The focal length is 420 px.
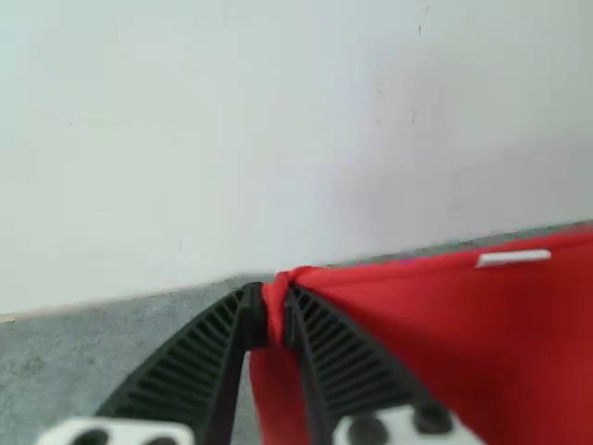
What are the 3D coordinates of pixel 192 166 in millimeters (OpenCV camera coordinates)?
(-70, -39, 312)

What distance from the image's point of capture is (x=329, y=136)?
0.304 m

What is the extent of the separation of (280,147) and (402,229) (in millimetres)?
104

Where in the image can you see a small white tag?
[512,259]

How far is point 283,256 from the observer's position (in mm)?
290

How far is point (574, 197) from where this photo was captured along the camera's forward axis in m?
0.276

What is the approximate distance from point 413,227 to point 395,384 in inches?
8.19

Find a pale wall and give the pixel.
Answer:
[278,120]

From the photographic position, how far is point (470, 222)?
28.0 centimetres

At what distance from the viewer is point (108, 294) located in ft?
1.074

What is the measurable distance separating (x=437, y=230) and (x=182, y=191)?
183 millimetres

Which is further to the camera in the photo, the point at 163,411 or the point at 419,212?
the point at 419,212

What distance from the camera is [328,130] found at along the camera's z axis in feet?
0.998

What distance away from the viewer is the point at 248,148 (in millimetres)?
308

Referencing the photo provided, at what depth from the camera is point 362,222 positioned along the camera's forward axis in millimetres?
289

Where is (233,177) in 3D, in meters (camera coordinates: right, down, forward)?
(-0.040, -0.030, 0.309)

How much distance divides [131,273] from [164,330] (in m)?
0.053

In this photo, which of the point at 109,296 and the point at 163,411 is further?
the point at 109,296
